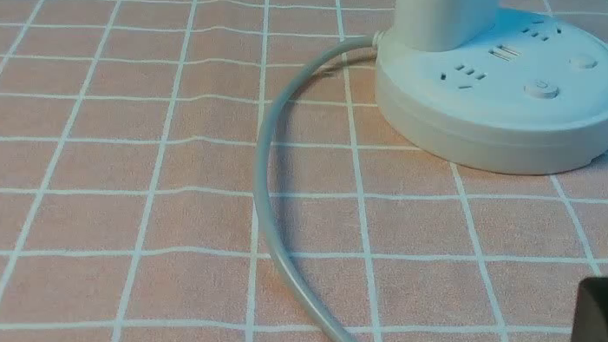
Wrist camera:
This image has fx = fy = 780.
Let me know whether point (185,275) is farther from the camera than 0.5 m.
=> No.
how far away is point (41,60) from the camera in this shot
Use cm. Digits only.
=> 45.5
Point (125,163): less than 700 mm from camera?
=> Yes.
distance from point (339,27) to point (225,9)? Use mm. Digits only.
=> 77
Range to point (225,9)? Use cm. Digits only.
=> 51.4
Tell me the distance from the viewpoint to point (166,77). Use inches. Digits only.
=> 17.4
